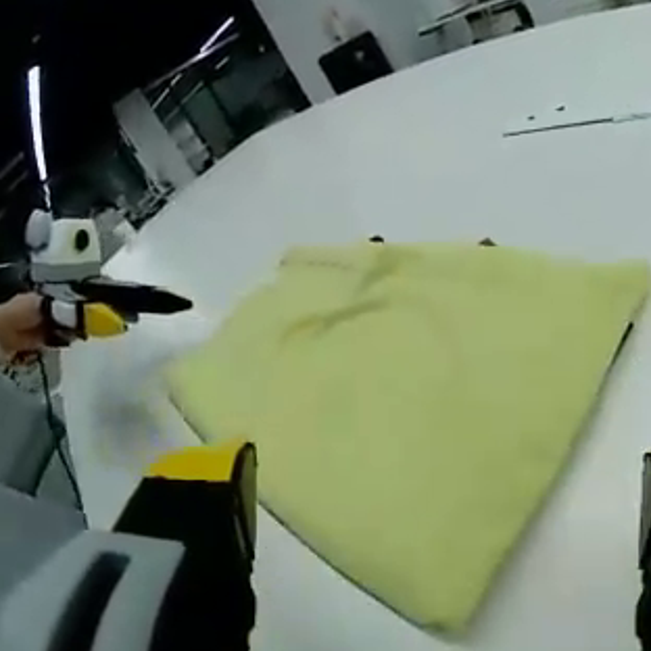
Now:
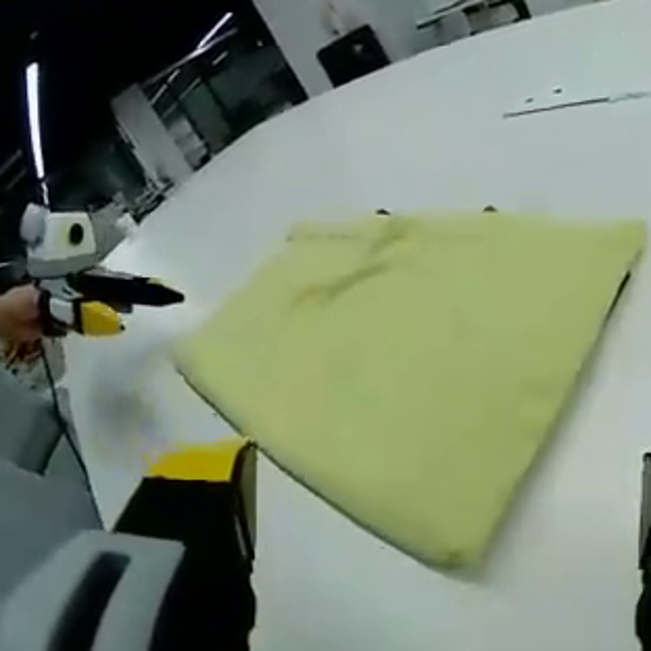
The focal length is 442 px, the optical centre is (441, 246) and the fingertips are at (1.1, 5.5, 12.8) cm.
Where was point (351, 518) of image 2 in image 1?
[338, 571]
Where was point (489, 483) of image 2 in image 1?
[479, 544]
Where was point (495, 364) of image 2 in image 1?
[489, 418]
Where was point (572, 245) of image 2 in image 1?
[573, 287]
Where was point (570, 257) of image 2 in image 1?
[570, 301]
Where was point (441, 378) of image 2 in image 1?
[433, 430]
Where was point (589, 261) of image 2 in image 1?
[590, 308]
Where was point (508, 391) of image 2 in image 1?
[503, 446]
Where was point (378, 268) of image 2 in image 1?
[370, 304]
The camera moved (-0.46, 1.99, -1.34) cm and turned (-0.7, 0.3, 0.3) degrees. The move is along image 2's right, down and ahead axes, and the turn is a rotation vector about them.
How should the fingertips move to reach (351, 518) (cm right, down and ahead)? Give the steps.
In image 1: (338, 571)
Lens distortion: too large to triangulate
Depth ~ 17.4 cm
Right of the camera ~ -4.2 cm
Down from the camera ~ 12.6 cm
From the fingertips = (right, down, depth) - fingertips = (-4.2, 12.6, 17.4) - (1.1, 5.5, 12.8) = (-5.3, 7.1, 4.6) cm
Between the fingers? no
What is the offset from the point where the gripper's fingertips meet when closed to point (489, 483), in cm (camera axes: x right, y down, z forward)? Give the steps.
In image 1: (479, 544)
Lens distortion: too large to triangulate
Depth ~ 15.8 cm
Right of the camera ~ 1.9 cm
Down from the camera ~ 9.5 cm
From the fingertips = (right, down, depth) - fingertips = (1.9, 9.5, 15.8) - (1.1, 5.5, 12.8) = (0.8, 4.0, 3.0) cm
Between the fingers? no
